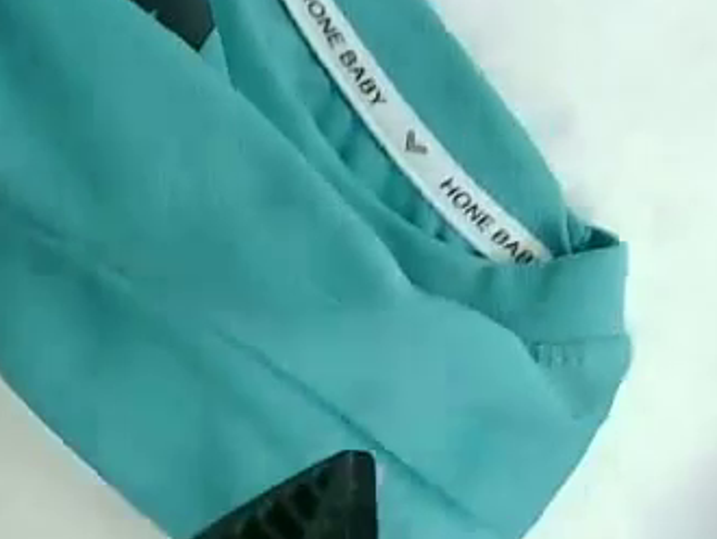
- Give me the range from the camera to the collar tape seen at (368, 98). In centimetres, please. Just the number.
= 20.8
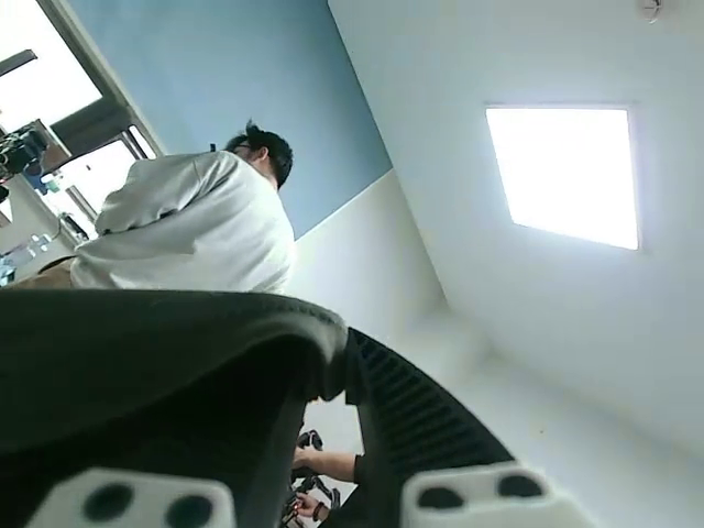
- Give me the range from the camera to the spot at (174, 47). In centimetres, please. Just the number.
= 245.4
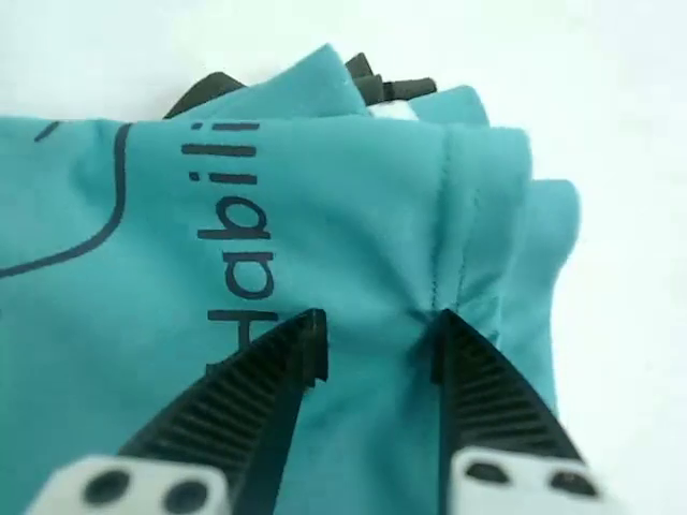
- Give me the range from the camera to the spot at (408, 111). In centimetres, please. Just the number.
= 17.6
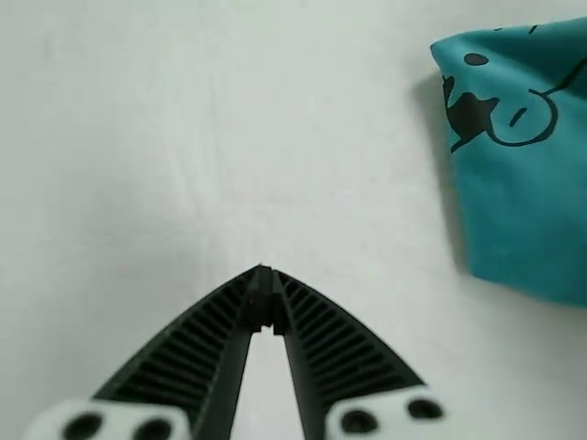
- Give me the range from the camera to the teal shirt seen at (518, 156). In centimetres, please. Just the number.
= 19.4
